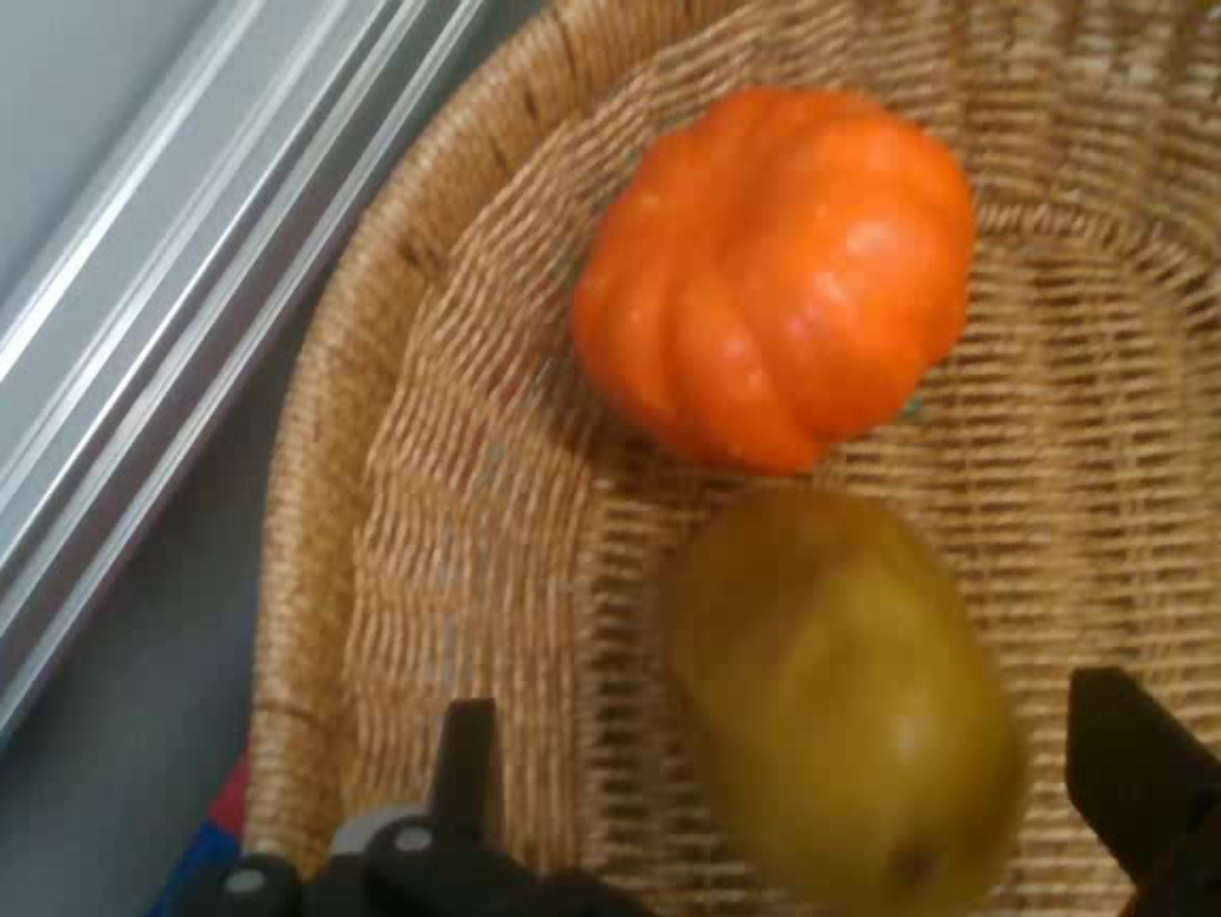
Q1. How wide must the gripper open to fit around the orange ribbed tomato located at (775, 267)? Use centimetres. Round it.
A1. It's about 7 cm across.

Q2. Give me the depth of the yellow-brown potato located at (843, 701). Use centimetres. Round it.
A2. About 23 cm from the camera.

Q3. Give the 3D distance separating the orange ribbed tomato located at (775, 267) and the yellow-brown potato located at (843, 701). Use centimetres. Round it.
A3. 8 cm or so.

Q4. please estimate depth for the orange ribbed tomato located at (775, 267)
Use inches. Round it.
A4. The orange ribbed tomato located at (775, 267) sits about 10 in away.

